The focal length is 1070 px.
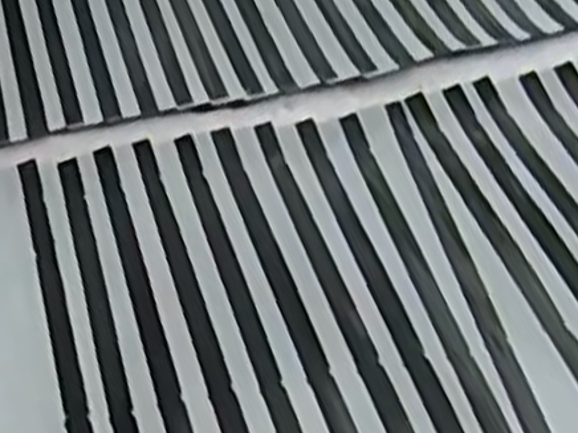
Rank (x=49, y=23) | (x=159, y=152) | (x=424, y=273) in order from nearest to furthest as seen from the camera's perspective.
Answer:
(x=424, y=273)
(x=159, y=152)
(x=49, y=23)

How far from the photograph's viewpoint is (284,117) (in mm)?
450

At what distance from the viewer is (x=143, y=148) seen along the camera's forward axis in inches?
17.05

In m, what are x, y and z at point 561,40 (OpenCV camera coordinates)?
(0.120, -0.078, 0.478)

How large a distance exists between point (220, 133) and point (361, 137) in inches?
2.28

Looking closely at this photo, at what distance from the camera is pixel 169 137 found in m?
0.44

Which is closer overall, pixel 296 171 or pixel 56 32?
pixel 296 171

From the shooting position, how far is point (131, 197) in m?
0.42

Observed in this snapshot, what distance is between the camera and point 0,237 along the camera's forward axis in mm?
405

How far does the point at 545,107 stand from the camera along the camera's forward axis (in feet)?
1.48

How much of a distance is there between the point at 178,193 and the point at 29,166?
62 millimetres

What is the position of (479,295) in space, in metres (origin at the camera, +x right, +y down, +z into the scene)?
(0.068, 0.029, 0.386)

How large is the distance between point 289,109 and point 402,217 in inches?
2.91

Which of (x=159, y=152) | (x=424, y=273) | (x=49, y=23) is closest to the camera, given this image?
(x=424, y=273)

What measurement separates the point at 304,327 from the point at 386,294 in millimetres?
33

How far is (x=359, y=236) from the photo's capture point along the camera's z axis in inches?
16.10

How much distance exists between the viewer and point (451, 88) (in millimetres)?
459

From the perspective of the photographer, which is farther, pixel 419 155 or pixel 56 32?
pixel 56 32

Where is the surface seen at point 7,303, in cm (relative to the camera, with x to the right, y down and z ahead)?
(-10.1, 3.1, 38.0)

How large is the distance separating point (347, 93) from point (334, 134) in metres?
0.02

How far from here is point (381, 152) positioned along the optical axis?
1.436 ft

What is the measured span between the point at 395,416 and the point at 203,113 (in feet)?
0.55

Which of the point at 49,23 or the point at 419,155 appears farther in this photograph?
the point at 49,23
